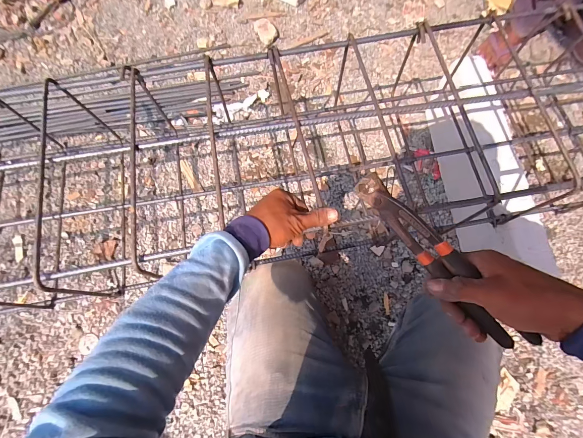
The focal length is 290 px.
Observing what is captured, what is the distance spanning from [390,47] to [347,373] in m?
0.998

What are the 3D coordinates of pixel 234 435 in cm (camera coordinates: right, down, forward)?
(-8.8, 33.1, 44.5)

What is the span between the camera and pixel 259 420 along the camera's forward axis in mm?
418

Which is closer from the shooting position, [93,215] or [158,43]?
[93,215]

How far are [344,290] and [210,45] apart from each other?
922 millimetres

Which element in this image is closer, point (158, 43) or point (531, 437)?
point (531, 437)

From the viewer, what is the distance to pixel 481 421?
429 mm

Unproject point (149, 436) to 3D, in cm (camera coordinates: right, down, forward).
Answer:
(-10.7, 16.4, 21.9)

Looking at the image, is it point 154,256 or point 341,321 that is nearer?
point 154,256

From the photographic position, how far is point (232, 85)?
95.2 centimetres

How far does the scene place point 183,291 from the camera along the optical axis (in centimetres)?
27.2

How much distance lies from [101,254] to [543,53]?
4.993ft

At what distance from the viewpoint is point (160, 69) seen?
3.234 feet

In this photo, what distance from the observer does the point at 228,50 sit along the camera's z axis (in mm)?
1002

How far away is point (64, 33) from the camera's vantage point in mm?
1039

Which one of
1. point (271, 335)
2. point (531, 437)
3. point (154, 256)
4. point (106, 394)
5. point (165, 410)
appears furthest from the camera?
point (531, 437)

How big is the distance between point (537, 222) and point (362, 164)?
1.398 ft

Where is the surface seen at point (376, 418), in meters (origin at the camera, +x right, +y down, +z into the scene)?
(0.122, 0.284, 0.415)

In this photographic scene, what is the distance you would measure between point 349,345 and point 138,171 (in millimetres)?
755

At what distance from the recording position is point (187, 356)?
0.847 feet

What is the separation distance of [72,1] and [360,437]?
159.6 centimetres

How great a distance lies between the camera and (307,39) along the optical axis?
3.311ft

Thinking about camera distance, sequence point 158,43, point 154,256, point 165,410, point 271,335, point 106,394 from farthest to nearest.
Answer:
point 158,43, point 271,335, point 154,256, point 165,410, point 106,394
